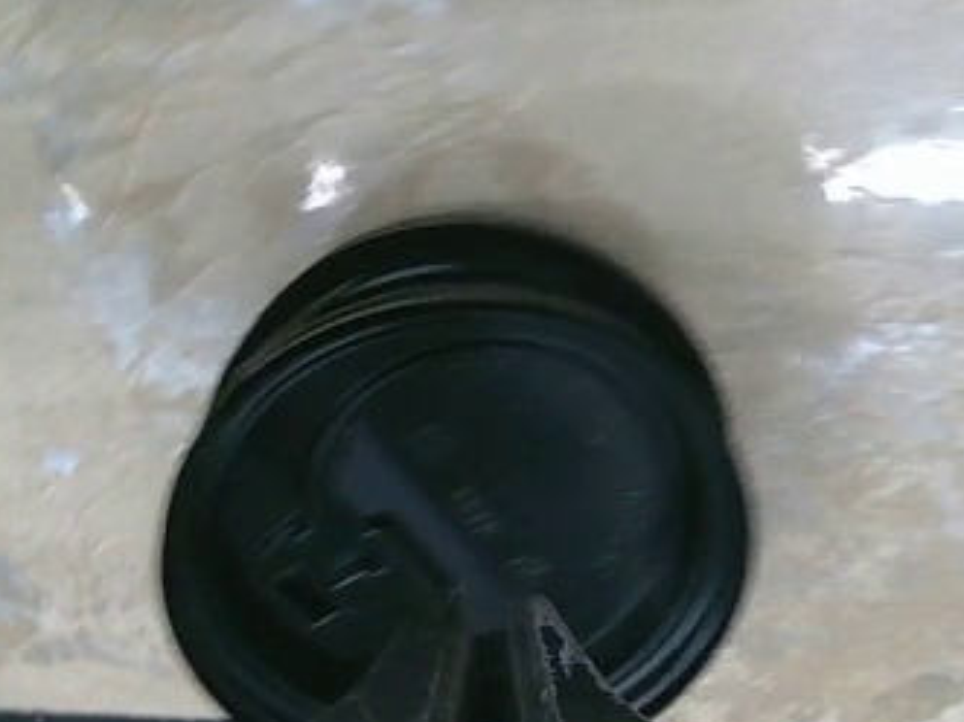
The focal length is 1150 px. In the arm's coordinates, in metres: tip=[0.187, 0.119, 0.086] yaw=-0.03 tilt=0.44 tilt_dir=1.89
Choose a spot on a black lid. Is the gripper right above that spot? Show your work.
Black lid: pixel (464, 406)
Spot straight below the gripper: (529, 481)
Error right in the image ≈ -0.009 m
Error up in the image ≈ 0.013 m
Image right, in the arm's axes = (cos(yaw), sin(yaw)) = (cos(-0.03), sin(-0.03)) = (1.000, -0.030)
Image up, in the arm's axes = (-sin(yaw), cos(yaw)) = (0.030, 1.000)
Move = error right · image right + error up · image up = -0.009 · (1.000, -0.030) + 0.013 · (0.030, 1.000) = (-0.009, 0.013) m
New position = tip + move = (0.187, 0.119) + (-0.009, 0.013) = (0.178, 0.132) m
Length of the move = √((-0.009)² + 0.013²) = 0.016 m
Lined up (within 0.02 m)? 0.016 < 0.02, so yes
